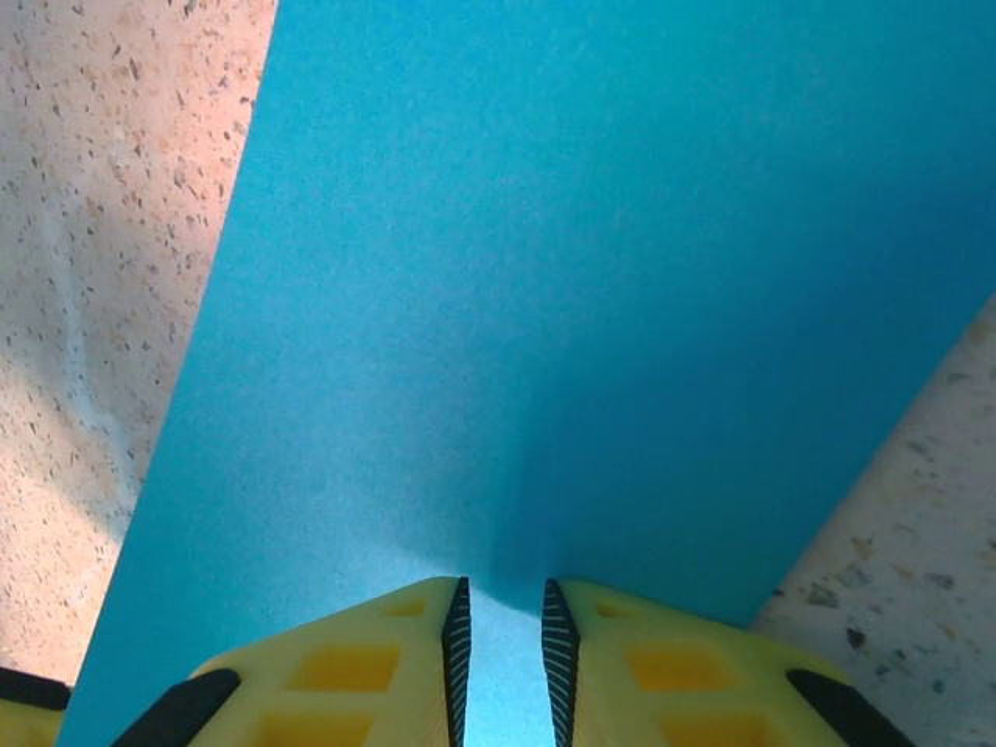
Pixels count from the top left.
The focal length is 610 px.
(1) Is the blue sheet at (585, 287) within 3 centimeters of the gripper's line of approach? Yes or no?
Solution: no
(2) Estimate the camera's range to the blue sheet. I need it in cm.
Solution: 7.5 centimeters
